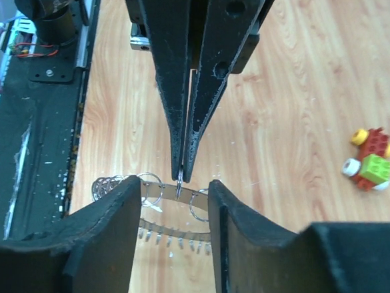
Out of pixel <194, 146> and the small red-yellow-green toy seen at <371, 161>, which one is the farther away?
the small red-yellow-green toy seen at <371, 161>
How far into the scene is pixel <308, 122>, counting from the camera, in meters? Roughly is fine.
0.50 meters
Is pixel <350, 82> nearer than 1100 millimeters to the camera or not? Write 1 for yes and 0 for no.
1
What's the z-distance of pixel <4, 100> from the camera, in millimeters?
429 millimeters
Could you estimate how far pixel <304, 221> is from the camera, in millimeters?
421 millimeters
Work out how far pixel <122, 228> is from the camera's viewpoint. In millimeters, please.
107 millimeters
